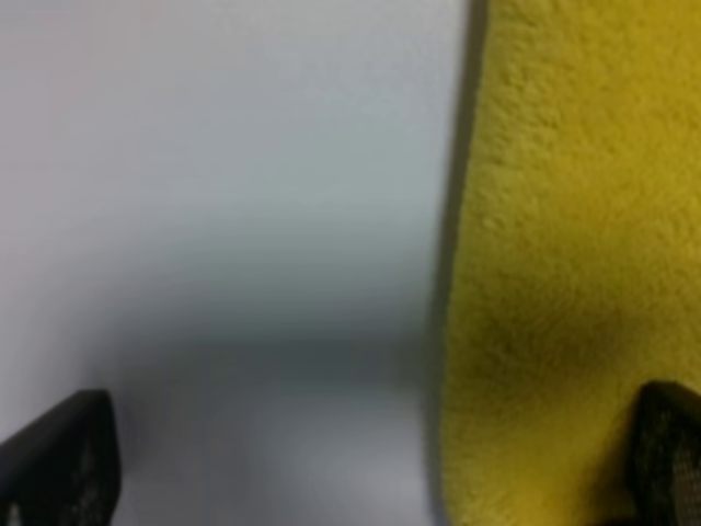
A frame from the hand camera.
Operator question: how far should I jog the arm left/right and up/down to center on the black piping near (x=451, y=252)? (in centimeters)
1.4 cm right; 3.2 cm up
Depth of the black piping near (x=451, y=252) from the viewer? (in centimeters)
11.3 cm
